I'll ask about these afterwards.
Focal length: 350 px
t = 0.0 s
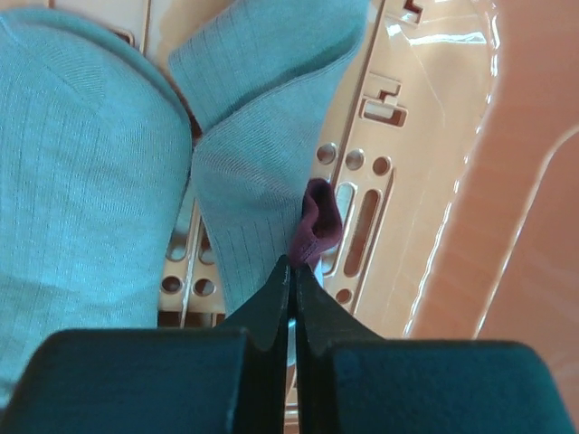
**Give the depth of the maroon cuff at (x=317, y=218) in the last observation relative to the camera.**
144 millimetres.

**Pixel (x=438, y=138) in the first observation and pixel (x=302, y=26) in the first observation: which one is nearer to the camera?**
Pixel (x=302, y=26) in the first observation.

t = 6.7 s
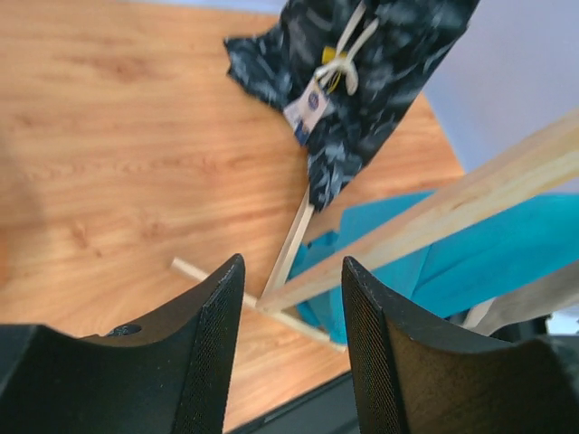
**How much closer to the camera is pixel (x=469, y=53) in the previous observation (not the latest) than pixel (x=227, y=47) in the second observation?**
470 millimetres.

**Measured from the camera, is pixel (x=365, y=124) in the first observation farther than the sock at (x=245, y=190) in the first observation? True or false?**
True.

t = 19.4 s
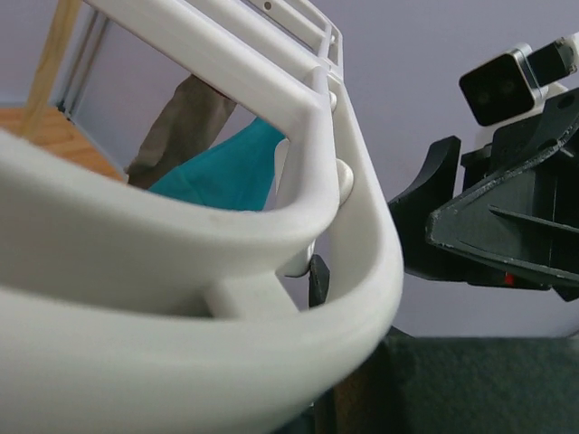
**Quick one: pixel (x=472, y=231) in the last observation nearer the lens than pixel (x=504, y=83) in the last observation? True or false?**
True.

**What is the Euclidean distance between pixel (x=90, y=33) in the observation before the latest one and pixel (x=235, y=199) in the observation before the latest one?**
345 millimetres.

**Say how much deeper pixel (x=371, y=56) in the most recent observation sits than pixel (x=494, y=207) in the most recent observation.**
407 millimetres.

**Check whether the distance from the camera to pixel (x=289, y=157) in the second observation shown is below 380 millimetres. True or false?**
False.

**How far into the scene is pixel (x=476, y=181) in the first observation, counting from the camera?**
194 millimetres.

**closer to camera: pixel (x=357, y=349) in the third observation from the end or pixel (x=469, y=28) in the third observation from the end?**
Pixel (x=357, y=349) in the third observation from the end.

